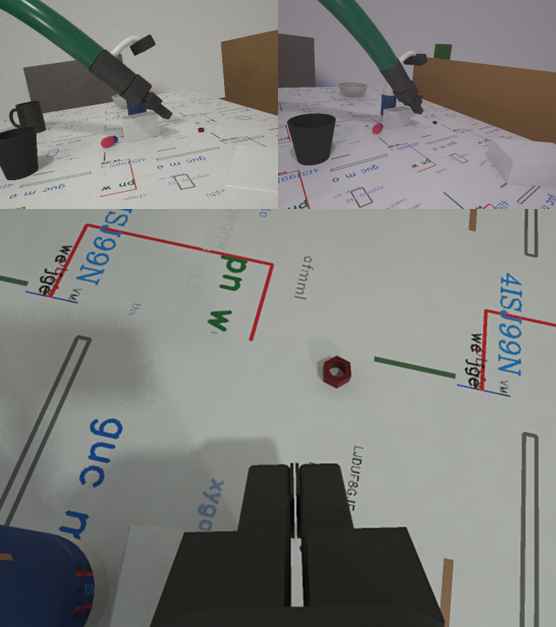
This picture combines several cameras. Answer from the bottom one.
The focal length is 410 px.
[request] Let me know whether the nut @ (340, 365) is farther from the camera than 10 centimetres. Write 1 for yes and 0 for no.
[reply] 1
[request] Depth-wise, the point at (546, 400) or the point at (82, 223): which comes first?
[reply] In the depth comparison of the point at (546, 400) and the point at (82, 223), the closer one is the point at (546, 400).
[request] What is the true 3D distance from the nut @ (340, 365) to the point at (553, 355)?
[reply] The actual distance between the nut @ (340, 365) and the point at (553, 355) is close to 11.5 centimetres.
